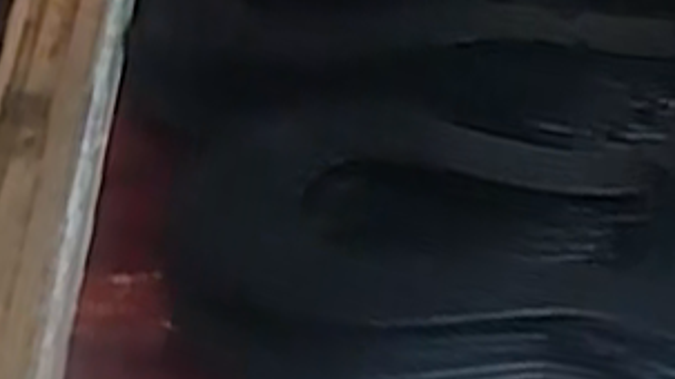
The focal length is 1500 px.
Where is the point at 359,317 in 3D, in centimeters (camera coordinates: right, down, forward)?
(0.6, 3.3, 39.2)

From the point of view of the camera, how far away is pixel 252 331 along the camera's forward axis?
0.40 meters

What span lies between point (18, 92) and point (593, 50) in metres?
0.18

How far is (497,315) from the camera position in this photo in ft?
1.28

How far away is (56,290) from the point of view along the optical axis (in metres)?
0.43

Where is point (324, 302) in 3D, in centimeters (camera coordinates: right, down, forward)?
(-0.4, 3.0, 39.4)

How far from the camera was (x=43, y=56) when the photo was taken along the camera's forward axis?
48.9 centimetres

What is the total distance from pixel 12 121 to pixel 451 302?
16.5 centimetres

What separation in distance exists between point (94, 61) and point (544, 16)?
0.475 ft

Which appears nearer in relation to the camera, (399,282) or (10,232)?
(399,282)

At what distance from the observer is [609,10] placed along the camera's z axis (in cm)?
46.0

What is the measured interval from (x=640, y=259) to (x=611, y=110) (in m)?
0.05

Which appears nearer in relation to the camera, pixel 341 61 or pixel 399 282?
pixel 399 282

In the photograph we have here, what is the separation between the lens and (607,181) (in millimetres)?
419

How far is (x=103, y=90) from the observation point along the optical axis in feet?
1.57

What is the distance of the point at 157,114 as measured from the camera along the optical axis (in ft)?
1.55

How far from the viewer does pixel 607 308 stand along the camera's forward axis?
39.1 cm

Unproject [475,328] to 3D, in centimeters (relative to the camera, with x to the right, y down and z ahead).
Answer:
(3.6, 3.6, 39.4)

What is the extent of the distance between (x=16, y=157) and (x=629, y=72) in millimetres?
188

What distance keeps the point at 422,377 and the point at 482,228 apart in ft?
0.16
